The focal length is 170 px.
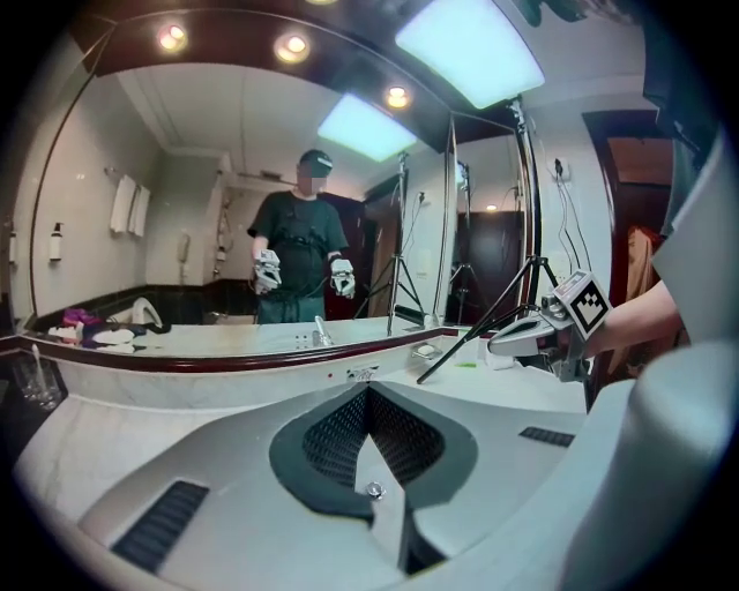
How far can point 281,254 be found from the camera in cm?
84.7

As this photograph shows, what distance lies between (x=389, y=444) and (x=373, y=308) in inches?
50.05

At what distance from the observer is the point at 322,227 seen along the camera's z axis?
3.080ft

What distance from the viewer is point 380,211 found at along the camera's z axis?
1.787m

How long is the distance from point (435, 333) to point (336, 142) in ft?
3.333

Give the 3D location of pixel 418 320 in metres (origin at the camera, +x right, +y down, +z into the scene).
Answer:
(0.334, 0.171, 1.096)

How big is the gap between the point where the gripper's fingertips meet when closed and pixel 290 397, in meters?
0.371

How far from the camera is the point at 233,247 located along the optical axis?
1688mm

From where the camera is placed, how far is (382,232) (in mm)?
1788

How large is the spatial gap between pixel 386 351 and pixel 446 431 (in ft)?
1.522

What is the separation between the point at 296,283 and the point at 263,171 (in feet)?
5.200

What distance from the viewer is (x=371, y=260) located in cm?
200.7

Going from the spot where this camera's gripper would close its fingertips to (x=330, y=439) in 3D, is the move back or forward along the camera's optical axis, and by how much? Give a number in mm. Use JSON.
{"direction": "back", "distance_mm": 41}

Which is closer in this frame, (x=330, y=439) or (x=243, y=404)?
(x=330, y=439)

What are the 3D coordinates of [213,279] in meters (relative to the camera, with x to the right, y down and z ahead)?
(-1.616, -0.149, 1.477)

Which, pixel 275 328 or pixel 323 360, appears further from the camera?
pixel 275 328

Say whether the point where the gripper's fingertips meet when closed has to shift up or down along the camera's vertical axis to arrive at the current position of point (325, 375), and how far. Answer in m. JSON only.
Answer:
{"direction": "down", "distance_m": 0.151}

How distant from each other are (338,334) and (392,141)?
1.022 metres

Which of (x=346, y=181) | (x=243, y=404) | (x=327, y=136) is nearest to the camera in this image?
(x=243, y=404)

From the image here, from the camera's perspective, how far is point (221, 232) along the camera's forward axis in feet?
5.129

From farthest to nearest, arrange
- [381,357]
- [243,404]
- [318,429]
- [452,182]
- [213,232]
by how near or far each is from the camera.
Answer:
[213,232], [452,182], [381,357], [243,404], [318,429]

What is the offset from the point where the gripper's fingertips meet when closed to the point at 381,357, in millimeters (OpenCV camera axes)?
(35, 134, 387)

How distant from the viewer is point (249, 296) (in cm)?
189.8

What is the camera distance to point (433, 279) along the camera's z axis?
3.387 ft

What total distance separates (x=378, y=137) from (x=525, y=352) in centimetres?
100.7

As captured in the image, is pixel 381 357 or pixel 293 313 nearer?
pixel 381 357

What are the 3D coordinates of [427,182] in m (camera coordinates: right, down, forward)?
(0.414, -0.759, 1.034)
